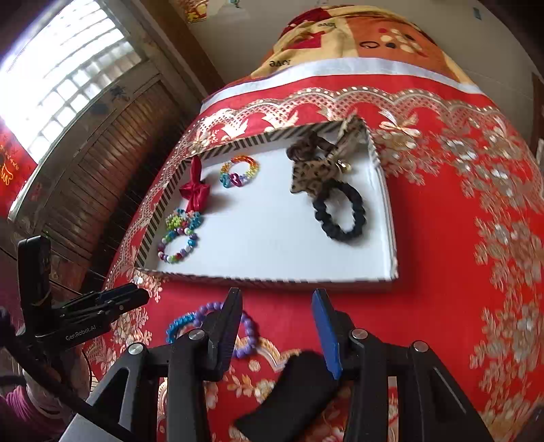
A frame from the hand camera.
The surface at (333, 353) and the surface at (153, 198): how much farther off is the second one?
Approx. 34.5cm
Next: depth of the dark wooden shutter wall at (102, 163) minus depth of the leopard scrunchie at (319, 163).
Approx. 18.0cm
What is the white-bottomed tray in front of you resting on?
A red patterned cloth
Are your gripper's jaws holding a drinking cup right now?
No, they aren't.
What's nearer the camera in this picture, the black scrunchie at (340, 211) or the red bow at (194, 190)?
The black scrunchie
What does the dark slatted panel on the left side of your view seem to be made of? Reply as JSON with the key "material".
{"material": "wood"}
What's the range from the camera to the surface at (247, 100)?
Approx. 39.4cm
